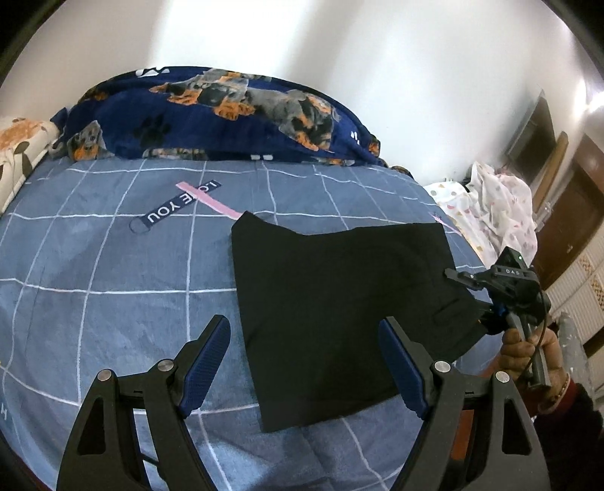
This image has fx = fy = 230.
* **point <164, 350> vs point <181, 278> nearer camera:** Point <164, 350>
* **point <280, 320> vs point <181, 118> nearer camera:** Point <280, 320>
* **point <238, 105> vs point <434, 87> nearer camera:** Point <238, 105>
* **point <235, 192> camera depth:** 35.2 centimetres
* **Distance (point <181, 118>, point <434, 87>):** 80.9 centimetres
